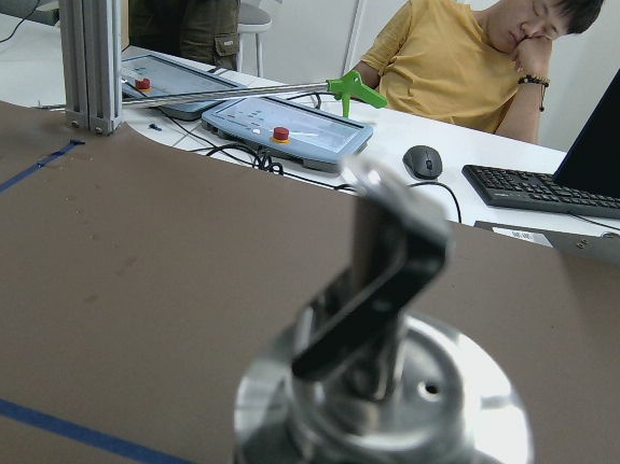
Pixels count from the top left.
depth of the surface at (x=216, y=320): 41.6cm
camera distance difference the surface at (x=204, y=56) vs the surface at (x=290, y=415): 144.7cm
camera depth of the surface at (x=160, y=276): 44.9cm
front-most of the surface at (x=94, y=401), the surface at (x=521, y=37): The surface at (x=94, y=401)
